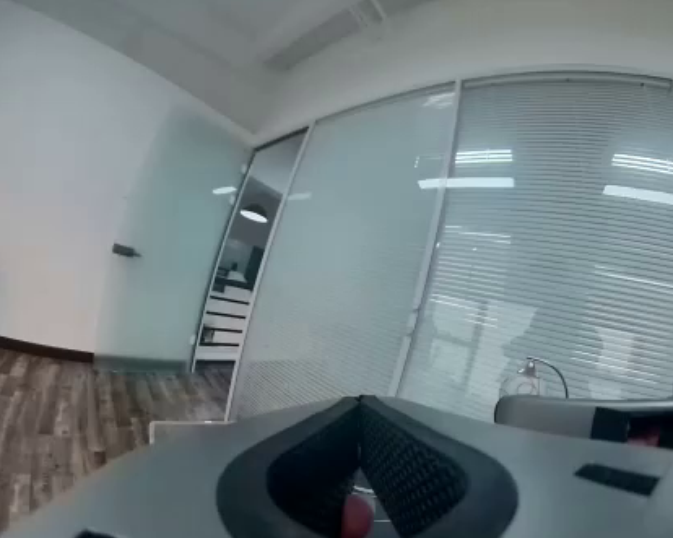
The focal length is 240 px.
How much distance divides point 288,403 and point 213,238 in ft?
5.565

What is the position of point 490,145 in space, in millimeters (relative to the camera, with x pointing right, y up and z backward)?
(636, 528, -856)

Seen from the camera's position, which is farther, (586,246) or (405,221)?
(405,221)

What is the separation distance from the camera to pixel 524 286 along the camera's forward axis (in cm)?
68.1

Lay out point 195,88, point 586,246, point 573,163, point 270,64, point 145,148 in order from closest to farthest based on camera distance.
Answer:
point 586,246
point 573,163
point 145,148
point 195,88
point 270,64

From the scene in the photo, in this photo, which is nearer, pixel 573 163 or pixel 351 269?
pixel 573 163

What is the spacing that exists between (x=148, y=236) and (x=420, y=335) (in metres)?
2.152

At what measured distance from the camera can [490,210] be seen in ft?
2.660

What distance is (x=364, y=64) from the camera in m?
1.505

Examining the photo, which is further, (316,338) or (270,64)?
(270,64)

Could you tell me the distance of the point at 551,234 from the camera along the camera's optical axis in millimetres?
650

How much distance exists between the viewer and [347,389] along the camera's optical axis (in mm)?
1026

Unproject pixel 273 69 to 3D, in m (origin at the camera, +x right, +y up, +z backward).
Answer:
(-0.765, 2.297, -2.368)

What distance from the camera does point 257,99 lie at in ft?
7.627

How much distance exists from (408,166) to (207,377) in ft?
8.301

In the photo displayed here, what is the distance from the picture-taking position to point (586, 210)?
0.582 m

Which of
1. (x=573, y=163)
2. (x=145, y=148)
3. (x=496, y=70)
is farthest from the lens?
(x=145, y=148)

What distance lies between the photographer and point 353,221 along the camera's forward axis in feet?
4.020

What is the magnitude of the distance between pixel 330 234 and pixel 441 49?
4.303 feet

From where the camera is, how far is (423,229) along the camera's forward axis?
97.1 cm

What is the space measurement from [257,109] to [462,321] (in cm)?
277.1

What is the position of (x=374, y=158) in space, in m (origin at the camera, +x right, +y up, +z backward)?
(0.197, 0.594, -1.239)

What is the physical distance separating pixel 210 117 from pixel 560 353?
2.900m
